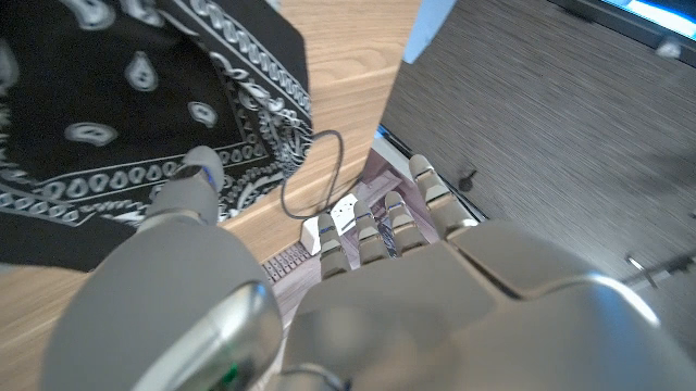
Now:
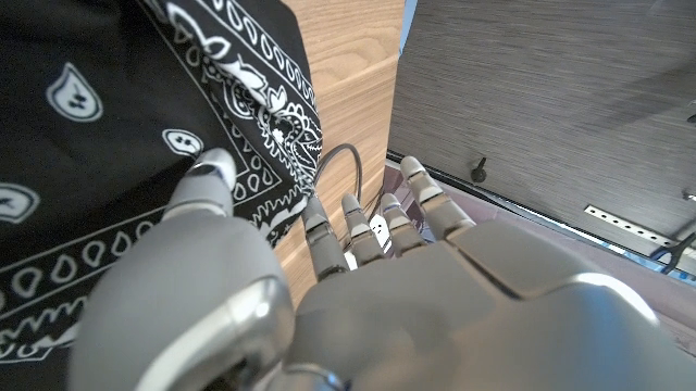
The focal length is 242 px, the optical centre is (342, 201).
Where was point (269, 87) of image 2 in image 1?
[270, 98]
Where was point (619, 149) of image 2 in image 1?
[590, 201]
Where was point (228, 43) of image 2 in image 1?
[246, 72]
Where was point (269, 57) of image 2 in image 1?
[275, 78]
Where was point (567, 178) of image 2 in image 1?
[539, 212]
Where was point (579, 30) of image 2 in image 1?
[596, 79]
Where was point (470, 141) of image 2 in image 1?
[468, 151]
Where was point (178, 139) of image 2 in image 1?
[199, 110]
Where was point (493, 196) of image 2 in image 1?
[472, 207]
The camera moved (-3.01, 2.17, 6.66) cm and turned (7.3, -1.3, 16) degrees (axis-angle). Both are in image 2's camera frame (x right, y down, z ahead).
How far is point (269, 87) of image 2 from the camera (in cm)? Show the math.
Same point in image 1: (270, 98)
Lens distortion: small, but non-square pixels can throw off triangulation
Depth by eye ~ 12.2 cm
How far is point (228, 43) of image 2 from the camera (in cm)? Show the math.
Same point in image 1: (246, 72)
Lens distortion: small, but non-square pixels can throw off triangulation
Depth by eye ~ 9.8 cm
